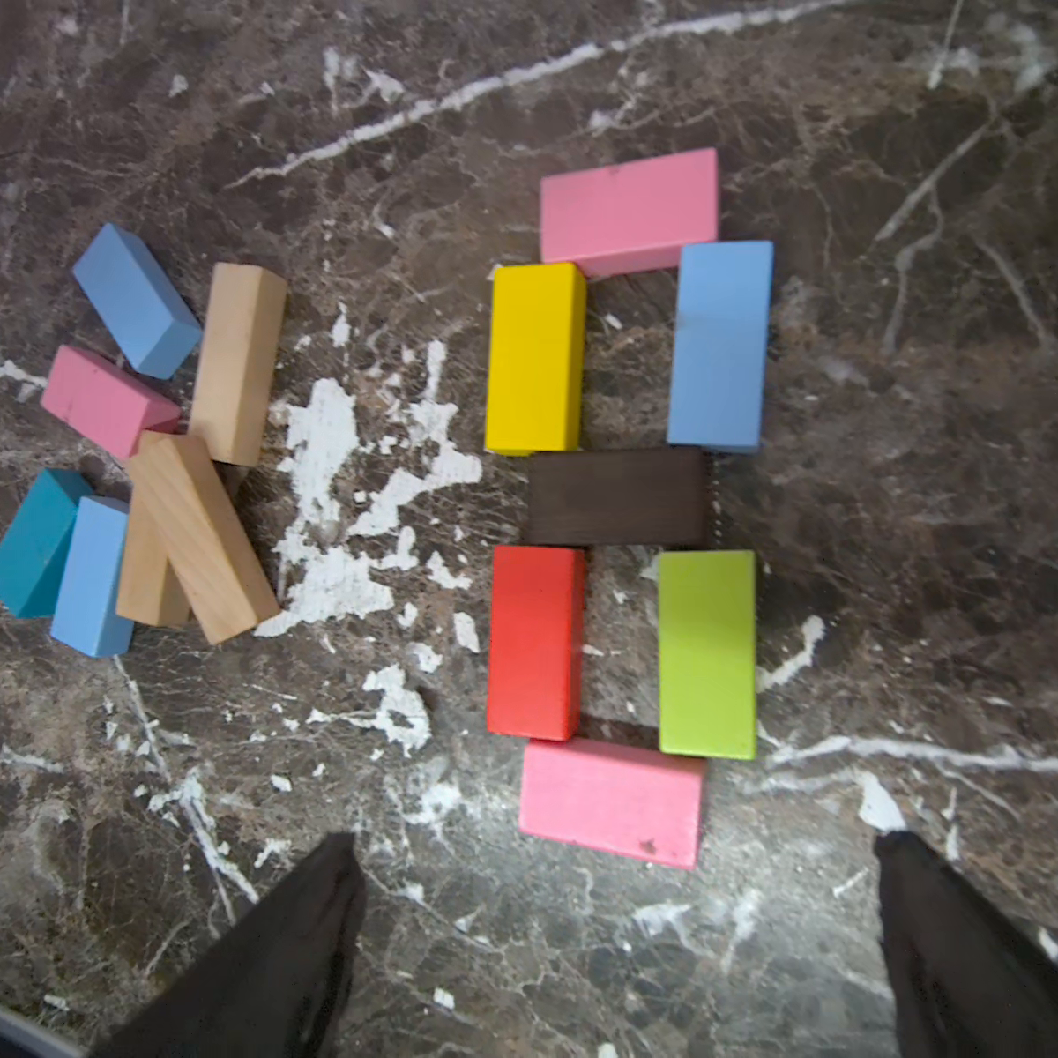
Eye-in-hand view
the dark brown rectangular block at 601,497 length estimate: 6.1 cm.
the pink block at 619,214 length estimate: 6.0 cm.
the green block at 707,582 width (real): 2.9 cm.
